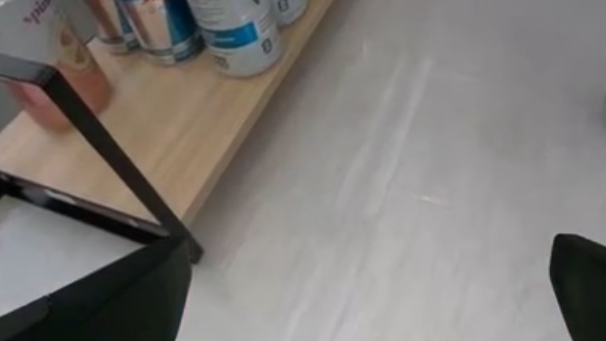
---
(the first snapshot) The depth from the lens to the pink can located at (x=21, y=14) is 32.0 centimetres.
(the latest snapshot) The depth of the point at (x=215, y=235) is 36.2 centimetres.
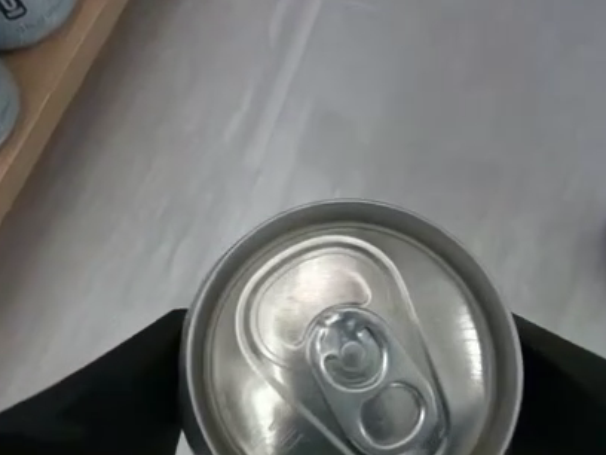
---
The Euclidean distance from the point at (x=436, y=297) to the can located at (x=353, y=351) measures 1.8 centimetres.
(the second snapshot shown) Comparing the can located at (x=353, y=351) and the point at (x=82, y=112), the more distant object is the point at (x=82, y=112).
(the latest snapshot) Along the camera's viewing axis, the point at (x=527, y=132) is 23.1 centimetres out.
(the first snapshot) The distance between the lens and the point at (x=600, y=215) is 31.6 centimetres.
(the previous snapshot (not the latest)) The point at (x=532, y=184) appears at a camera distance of 34.0 centimetres.
